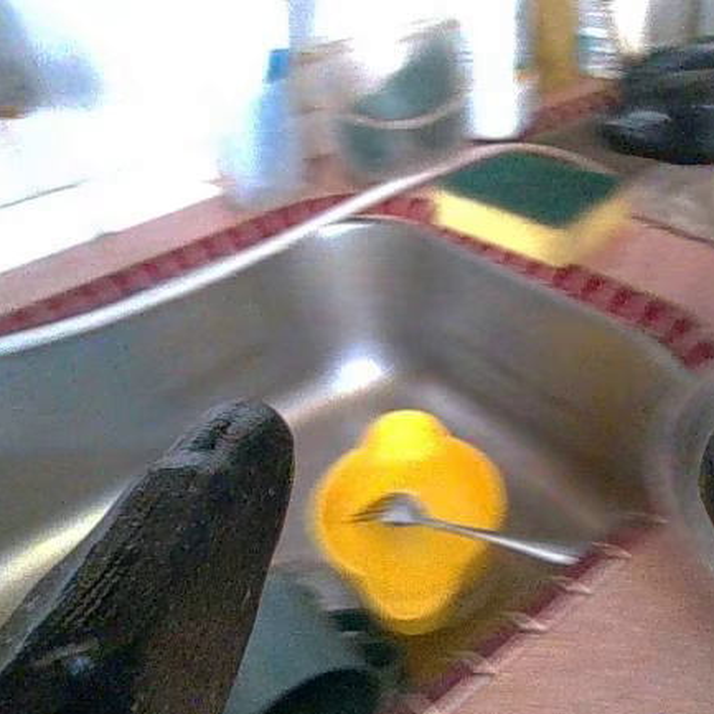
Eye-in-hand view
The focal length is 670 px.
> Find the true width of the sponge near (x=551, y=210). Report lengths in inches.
approximately 4.2 in
